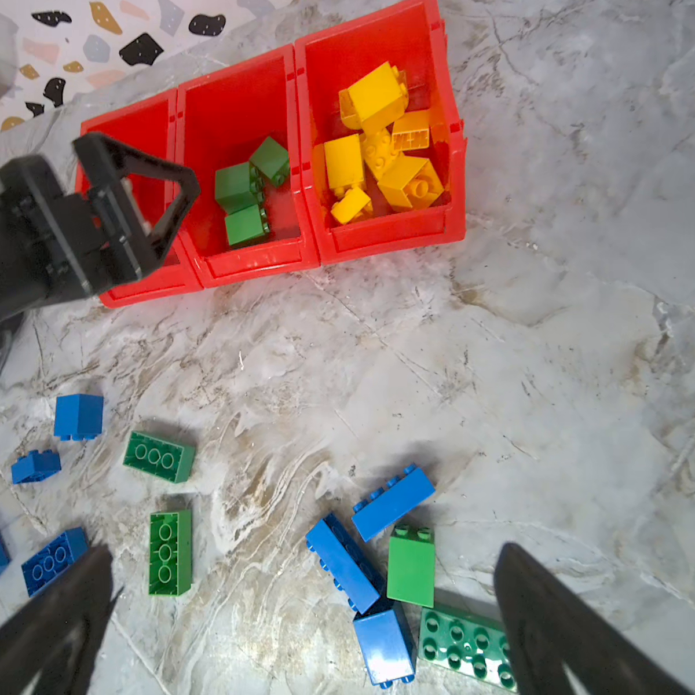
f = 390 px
If the gripper's shell got scuffed by the yellow lego at (411, 186), which side, right or left in the camera's view, would the scuff least likely be on?
(1) right
(2) left
2
If you packed items into a bag while scanning the picture left to right, would the green brick at (171, 527) go in after the blue brick at (330, 541)?
(1) yes
(2) no
2
Trimming the image from the top edge downward, which of the yellow lego at (411, 186) or the green brick at (171, 527) stays visible longer?
(1) the yellow lego
(2) the green brick
2
From the camera's view, is the claim 'the green brick at (171, 527) is not left of the blue brick at (330, 541)' mistaken?
(1) no
(2) yes
2
If the camera were rotated 180 degrees about its viewing axis, would the yellow lego at (411, 186) appear to the left of the gripper?
(1) yes
(2) no
1
